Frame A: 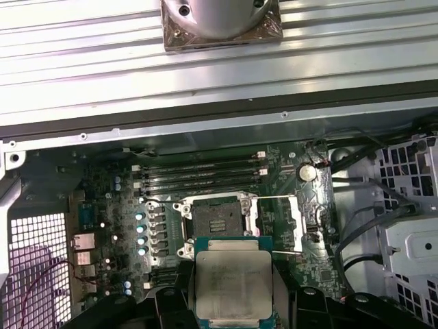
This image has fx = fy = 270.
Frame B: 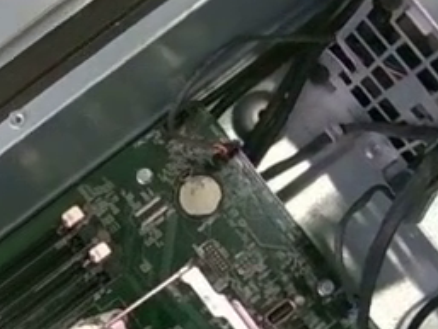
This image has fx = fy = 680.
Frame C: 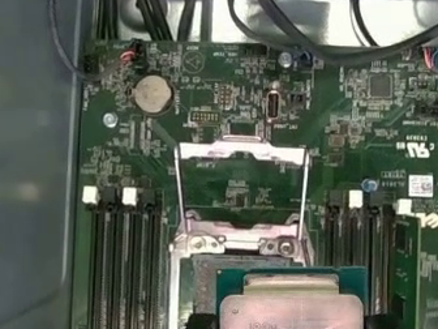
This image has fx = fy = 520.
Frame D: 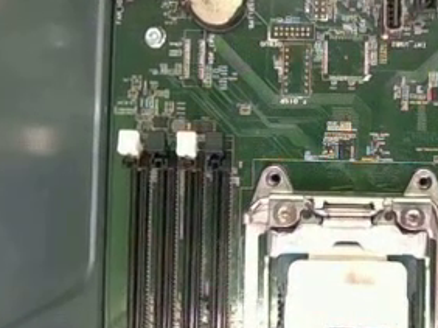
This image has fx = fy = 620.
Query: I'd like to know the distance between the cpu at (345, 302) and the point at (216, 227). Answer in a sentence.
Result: I'd say 5.4 cm.
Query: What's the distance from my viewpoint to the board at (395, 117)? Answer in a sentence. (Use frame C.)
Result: It's roughly 27.0 cm from the lens.
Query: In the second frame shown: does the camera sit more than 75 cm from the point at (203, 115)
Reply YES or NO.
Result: NO
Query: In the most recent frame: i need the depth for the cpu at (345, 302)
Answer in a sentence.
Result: The cpu at (345, 302) sits about 21.9 cm away.
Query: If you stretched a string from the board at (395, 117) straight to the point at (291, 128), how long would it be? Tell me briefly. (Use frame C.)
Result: Around 5.6 cm, point to point.
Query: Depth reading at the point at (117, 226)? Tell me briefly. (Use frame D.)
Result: Approximately 24.1 cm.
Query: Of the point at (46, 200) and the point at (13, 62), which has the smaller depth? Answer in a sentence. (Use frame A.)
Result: It's the point at (46, 200).
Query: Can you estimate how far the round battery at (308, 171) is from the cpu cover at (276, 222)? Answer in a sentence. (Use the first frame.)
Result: They're about 7.1 cm apart.
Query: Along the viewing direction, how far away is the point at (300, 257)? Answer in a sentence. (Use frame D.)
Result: The camera is 22.5 cm from the point at (300, 257).
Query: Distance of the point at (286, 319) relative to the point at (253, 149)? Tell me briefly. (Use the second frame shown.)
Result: Roughly 8.5 cm.
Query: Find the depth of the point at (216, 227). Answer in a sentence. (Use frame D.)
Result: The point at (216, 227) sits about 23.3 cm away.
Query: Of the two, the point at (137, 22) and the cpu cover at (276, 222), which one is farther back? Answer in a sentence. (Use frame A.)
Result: The point at (137, 22) lies farther out.
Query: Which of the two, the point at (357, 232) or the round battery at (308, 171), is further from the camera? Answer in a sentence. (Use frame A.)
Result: It would be the round battery at (308, 171).
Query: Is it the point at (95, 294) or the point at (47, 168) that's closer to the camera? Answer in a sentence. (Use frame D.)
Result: I'd say the point at (47, 168).
